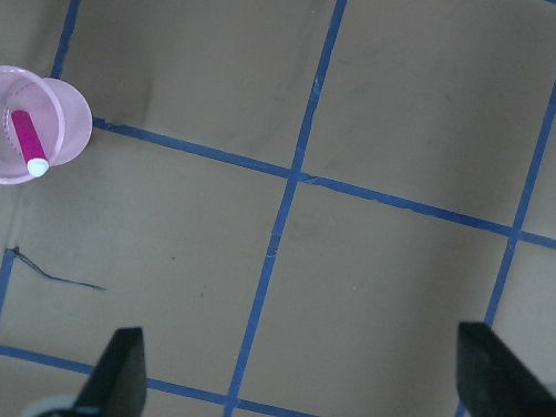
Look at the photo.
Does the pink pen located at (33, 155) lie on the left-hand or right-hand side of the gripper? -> left
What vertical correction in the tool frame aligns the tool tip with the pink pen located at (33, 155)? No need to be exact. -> up by 28 millimeters
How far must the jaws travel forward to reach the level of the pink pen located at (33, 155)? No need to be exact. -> 232 millimeters
